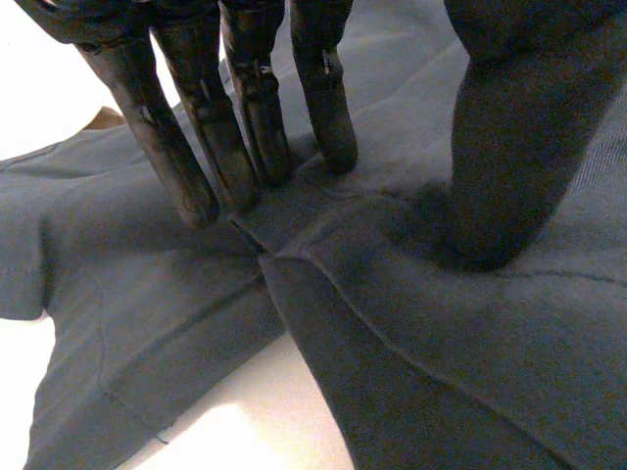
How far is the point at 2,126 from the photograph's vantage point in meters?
0.331
